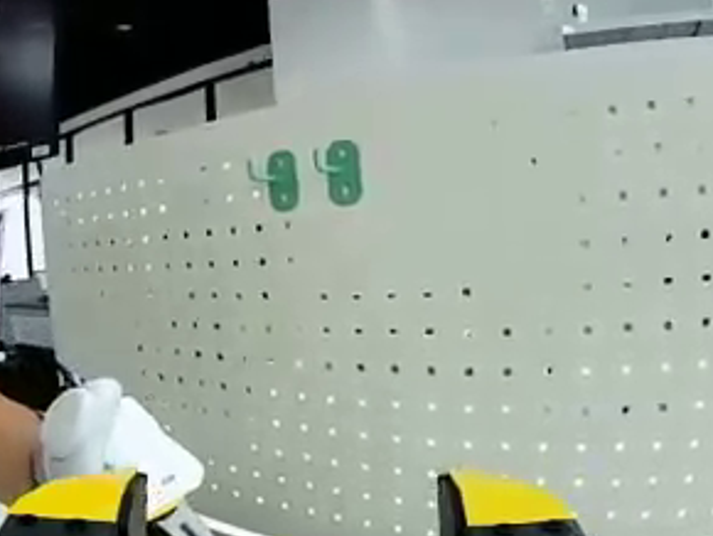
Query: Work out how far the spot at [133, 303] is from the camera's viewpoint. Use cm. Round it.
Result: 46
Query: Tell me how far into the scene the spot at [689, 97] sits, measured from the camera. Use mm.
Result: 253
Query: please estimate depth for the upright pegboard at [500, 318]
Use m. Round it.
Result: 0.32
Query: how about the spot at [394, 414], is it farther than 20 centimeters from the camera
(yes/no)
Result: yes
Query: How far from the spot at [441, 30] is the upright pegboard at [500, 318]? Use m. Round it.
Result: 2.79
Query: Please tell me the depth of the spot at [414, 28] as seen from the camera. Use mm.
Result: 2777
